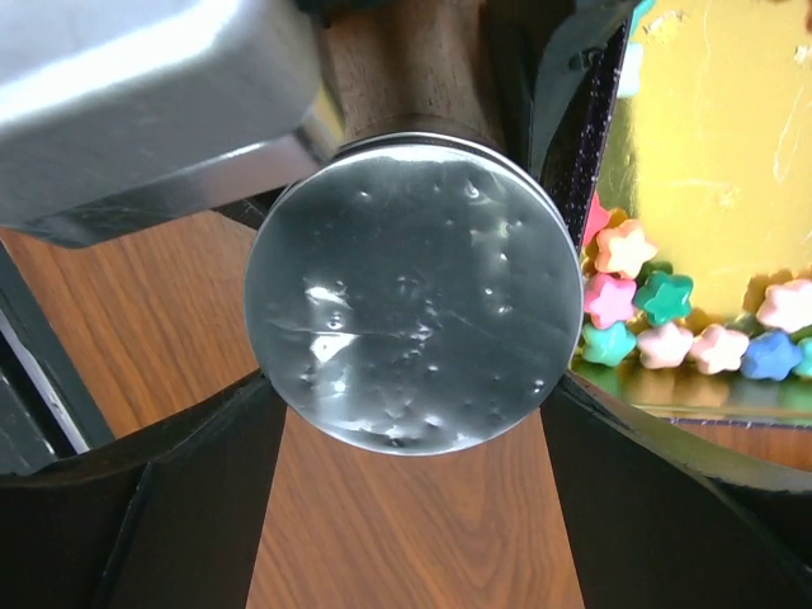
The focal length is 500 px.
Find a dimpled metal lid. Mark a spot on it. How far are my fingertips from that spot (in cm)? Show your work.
Where the fingertips would meet: pixel (411, 372), depth ~ 14.9 cm
Dimpled metal lid: pixel (415, 291), depth ~ 12.0 cm
Ahead = object depth - fingertip depth = 12.0 - 14.9 = -2.9 cm
Right of the fingertips ~ 0.1 cm
Down from the fingertips ~ -2.3 cm
Total distance = sqrt(ahead**2 + right**2 + down**2) = sqrt((-2.9)**2 + 0.1**2 + (-2.3)**2) = 3.7 cm
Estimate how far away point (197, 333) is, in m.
0.238
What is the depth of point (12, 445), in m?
0.262
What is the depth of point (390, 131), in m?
0.112
